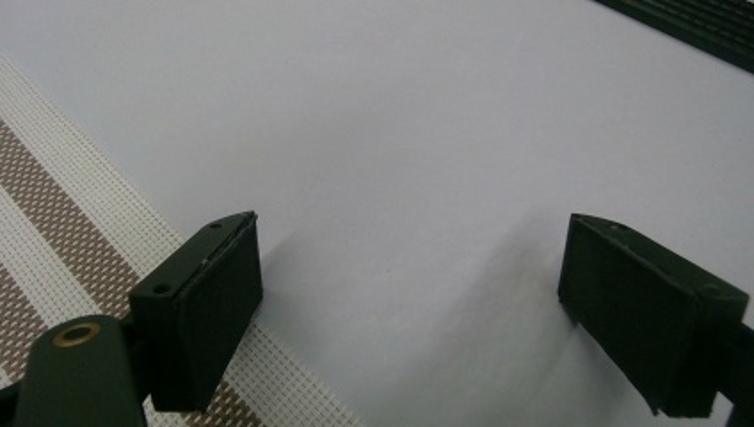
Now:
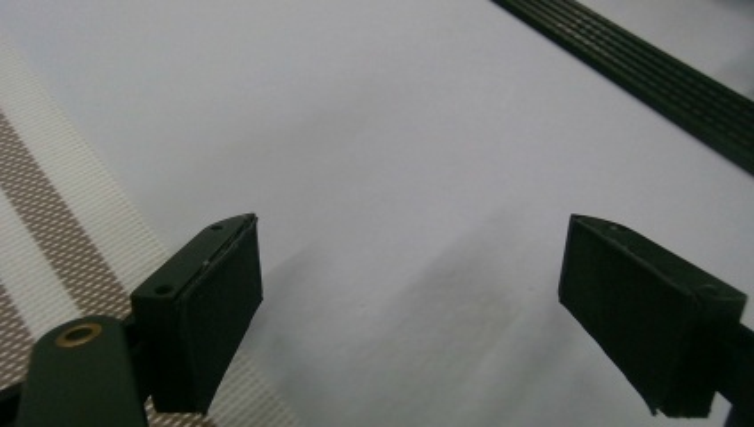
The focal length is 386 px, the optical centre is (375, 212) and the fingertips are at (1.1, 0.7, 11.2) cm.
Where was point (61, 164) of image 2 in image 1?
[64, 163]
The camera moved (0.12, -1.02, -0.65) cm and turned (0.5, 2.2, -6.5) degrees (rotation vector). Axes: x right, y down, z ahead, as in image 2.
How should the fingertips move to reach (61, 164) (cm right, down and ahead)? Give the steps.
Match in image 1: (64, 163)
Lens distortion: small
Corrected for the turn = (64, 163) rotated by (-0.5, -2.2, 6.5) degrees = (47, 128)
Parallax in y = 128 - 164 = -36 px
Pixels from centre = 128 - 212 = -84 px
Depth = (focal length * move down - pixels from centre * move ahead) / parallax = (386 * (-1.02) - (-84) * (-0.65)) / (-36) = (-393.72 - 54.6) / (-36) = -448.32 / (-36) = 12.5 cm
Right of the camera = (x - centre x) * depth / focal length = (61 - 375) * 12.5 / 386 = -10.2 cm
Down from the camera = (y - centre y) * depth / focal length = (164 - 212) * 12.5 / 386 = -1.6 cm
Offset = (right, down, depth) - fingertips = (-10.2, -1.6, 12.5) - (1.1, 0.7, 11.2) = (-11.3, -2.3, 1.3) cm
Between the fingers? no
